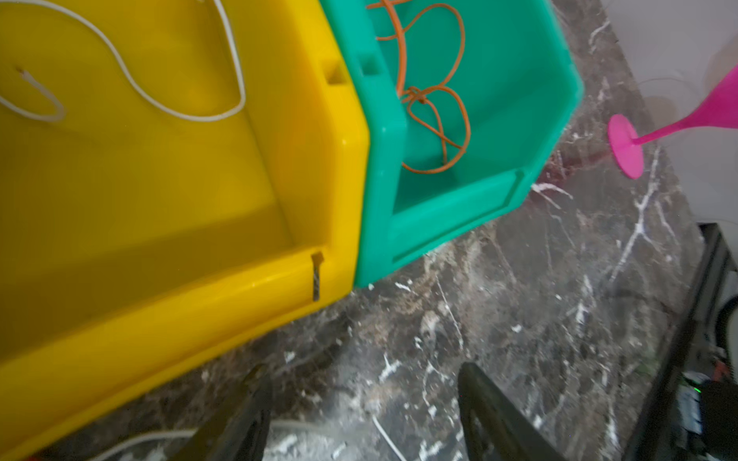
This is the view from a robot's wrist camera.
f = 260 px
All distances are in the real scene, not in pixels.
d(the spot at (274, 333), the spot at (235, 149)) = 8.3 cm
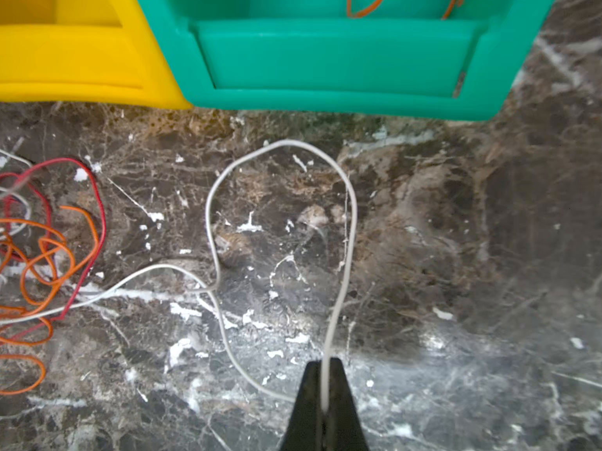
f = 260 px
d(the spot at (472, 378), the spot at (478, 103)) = 11.5 cm
